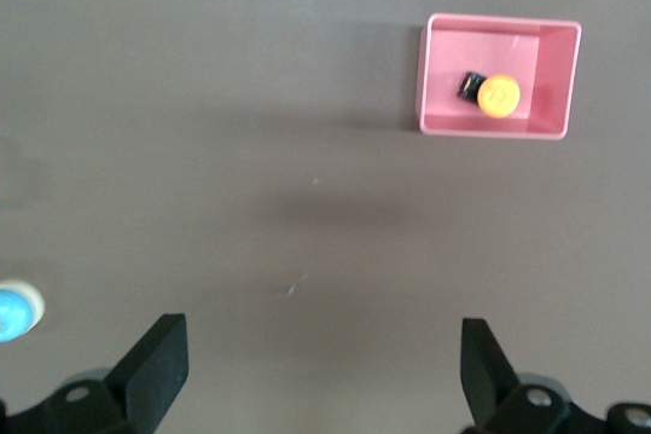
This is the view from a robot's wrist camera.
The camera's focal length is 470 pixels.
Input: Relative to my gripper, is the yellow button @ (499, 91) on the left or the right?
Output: right
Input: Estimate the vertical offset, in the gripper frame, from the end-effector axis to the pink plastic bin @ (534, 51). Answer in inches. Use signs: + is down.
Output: -5.3
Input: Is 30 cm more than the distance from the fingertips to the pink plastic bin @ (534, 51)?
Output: No
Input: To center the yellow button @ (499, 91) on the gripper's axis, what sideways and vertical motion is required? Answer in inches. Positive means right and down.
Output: [5.6, -3.6]
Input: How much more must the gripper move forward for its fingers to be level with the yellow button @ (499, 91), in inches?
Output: 10.8
